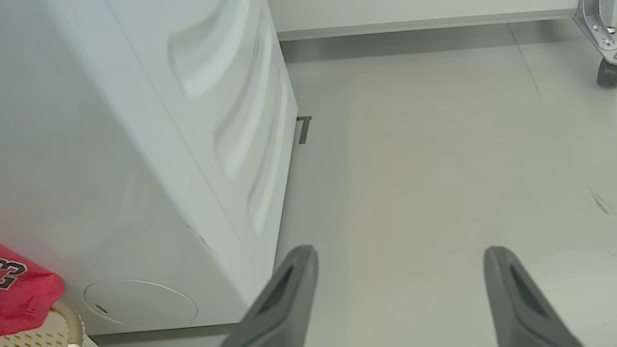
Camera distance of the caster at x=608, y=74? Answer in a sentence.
The caster at x=608, y=74 is at a depth of 68.6 cm.
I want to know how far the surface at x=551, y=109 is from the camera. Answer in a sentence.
The camera is separated from the surface at x=551, y=109 by 68.4 cm.
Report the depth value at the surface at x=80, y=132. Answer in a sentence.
The surface at x=80, y=132 appears at a camera distance of 30.1 cm.
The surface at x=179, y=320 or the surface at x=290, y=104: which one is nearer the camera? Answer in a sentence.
Between the surface at x=290, y=104 and the surface at x=179, y=320, the nearer to the camera turns out to be the surface at x=179, y=320.
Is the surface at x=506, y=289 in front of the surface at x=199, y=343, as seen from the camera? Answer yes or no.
yes
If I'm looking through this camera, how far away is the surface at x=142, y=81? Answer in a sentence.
In this image, the depth of the surface at x=142, y=81 is roughly 31.6 cm.
